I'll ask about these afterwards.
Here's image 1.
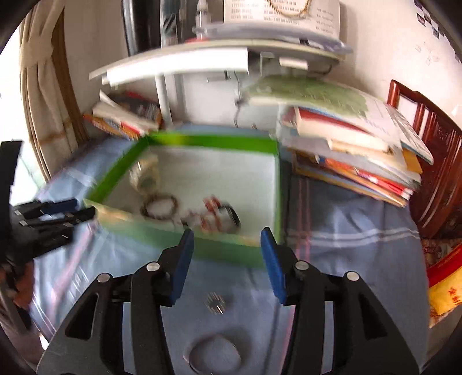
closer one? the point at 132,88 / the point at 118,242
point at 118,242
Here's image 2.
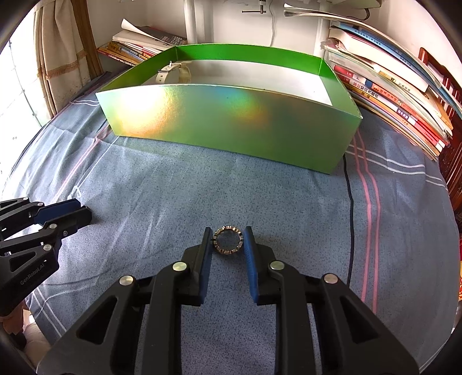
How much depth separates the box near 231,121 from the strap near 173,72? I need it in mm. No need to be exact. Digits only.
68
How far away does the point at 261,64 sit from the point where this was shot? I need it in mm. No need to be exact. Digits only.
254
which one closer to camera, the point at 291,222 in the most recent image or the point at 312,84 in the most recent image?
point at 291,222 in the most recent image
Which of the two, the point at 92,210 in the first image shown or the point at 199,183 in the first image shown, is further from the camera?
point at 199,183 in the first image shown
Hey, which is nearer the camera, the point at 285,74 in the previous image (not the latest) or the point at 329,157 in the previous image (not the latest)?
point at 329,157 in the previous image (not the latest)
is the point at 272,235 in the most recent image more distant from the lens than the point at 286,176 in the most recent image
No.
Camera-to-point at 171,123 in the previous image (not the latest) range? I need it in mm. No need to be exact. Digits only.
521
